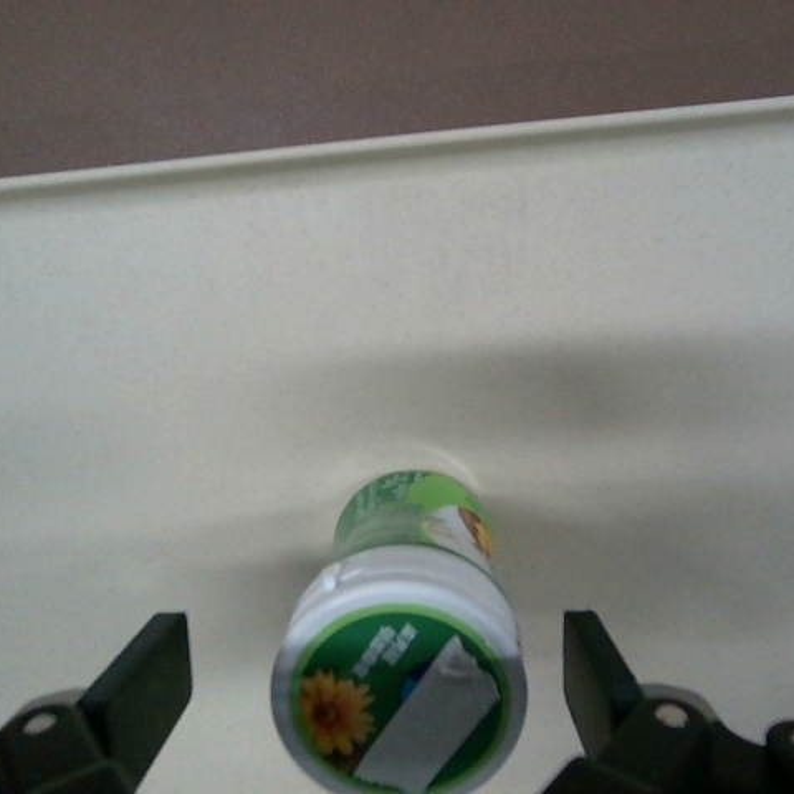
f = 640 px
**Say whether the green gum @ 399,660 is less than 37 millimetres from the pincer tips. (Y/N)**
Y

